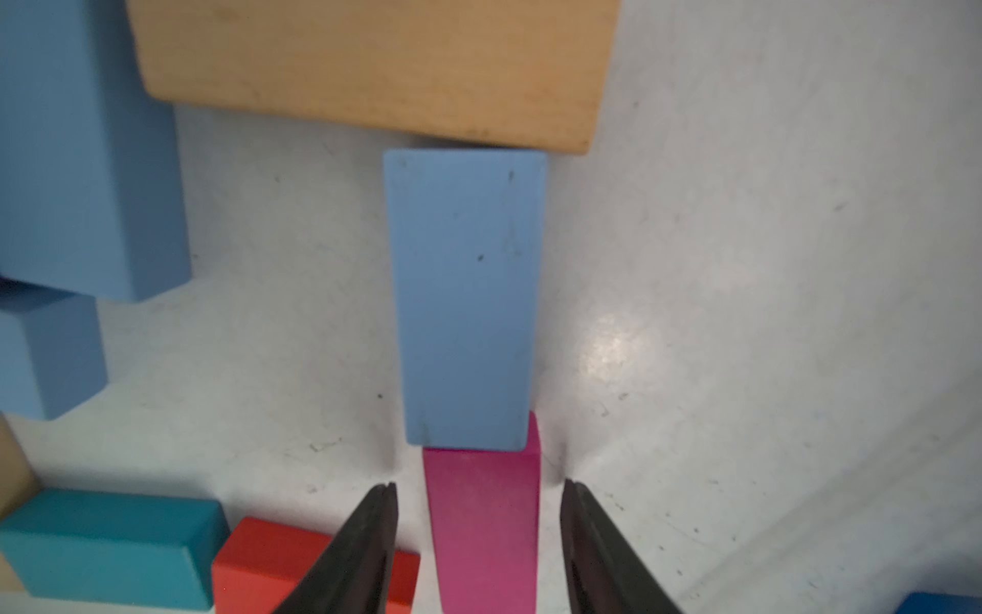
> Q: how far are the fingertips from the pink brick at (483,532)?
roughly 1.0cm
